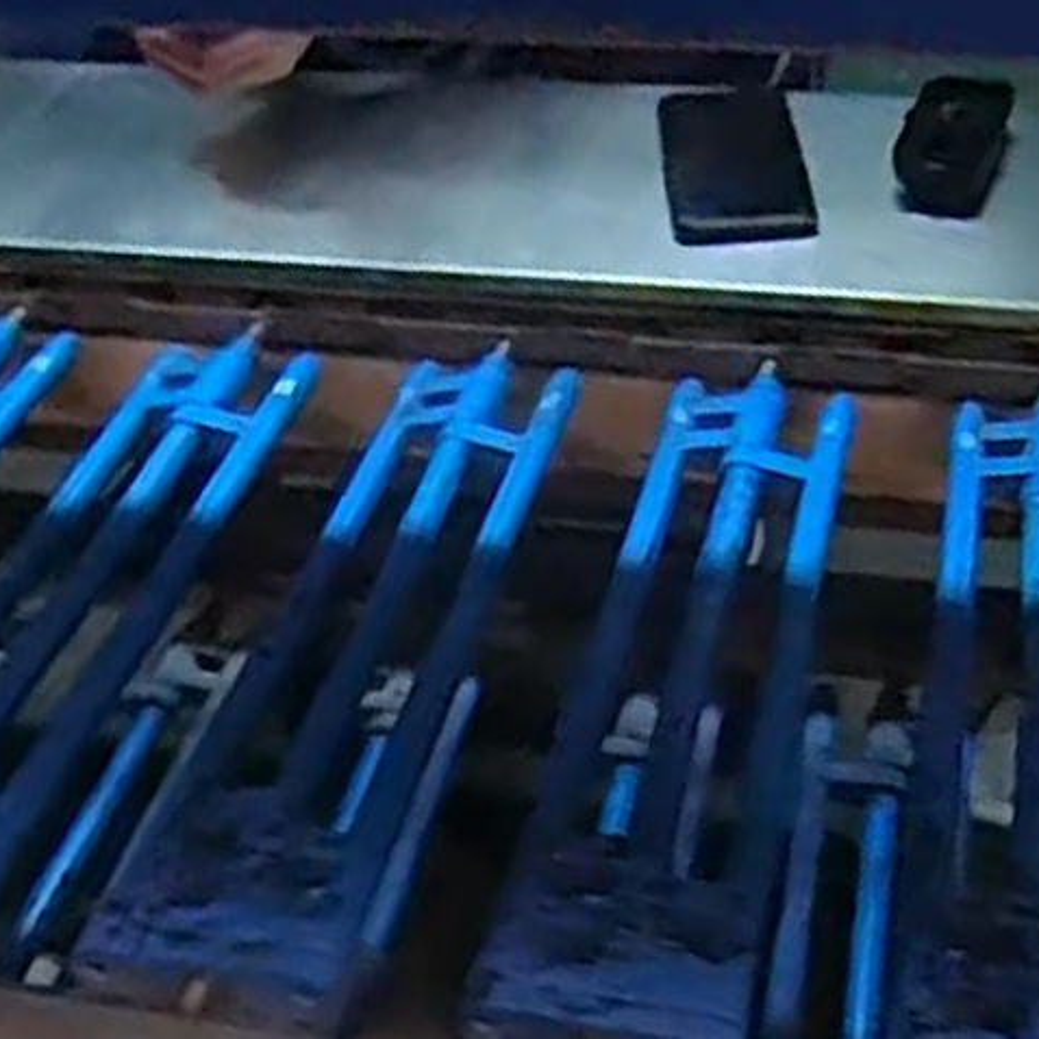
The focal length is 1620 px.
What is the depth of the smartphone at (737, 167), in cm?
92.3
